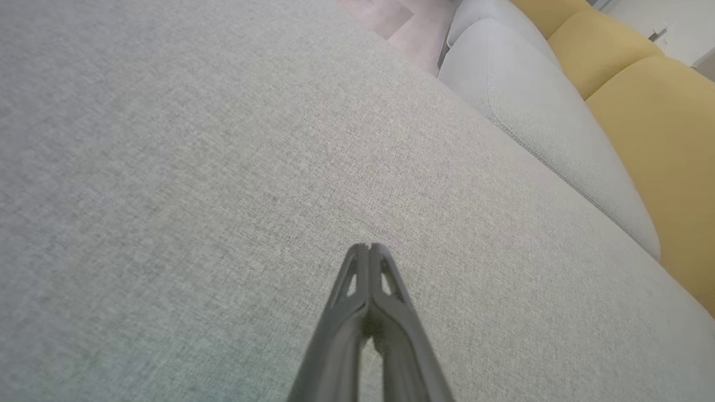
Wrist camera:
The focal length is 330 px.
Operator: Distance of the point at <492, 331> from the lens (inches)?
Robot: 7.1 in
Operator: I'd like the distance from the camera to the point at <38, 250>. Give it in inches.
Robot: 4.3 in
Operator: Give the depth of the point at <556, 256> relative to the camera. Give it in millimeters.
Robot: 258 mm
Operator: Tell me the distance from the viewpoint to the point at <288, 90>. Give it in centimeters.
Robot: 21.6 cm
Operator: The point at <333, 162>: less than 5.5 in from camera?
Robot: no
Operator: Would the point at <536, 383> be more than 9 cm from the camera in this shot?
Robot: yes
